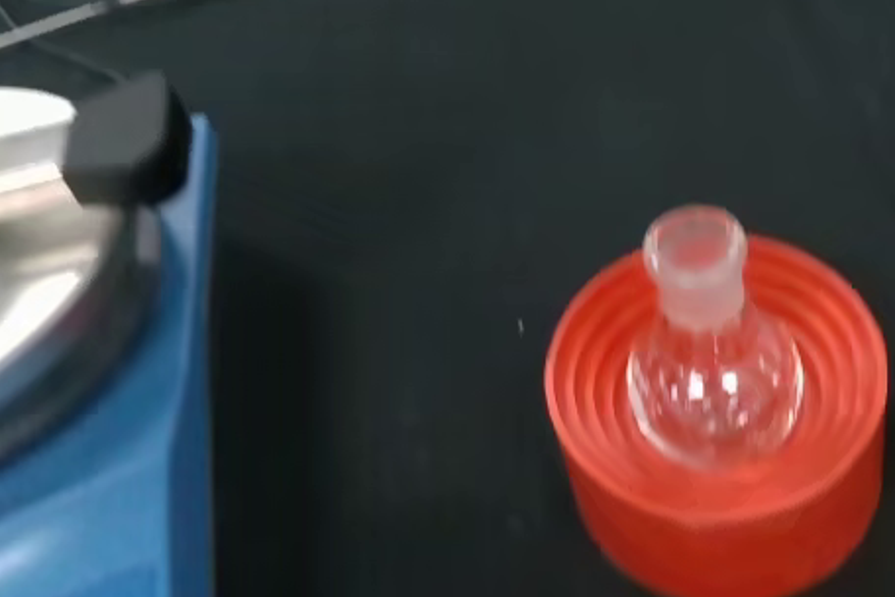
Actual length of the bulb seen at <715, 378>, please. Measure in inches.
2.8 in.
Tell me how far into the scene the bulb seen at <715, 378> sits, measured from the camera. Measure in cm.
Roughly 32.8 cm.
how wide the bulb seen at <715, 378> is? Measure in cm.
Around 4.1 cm across.
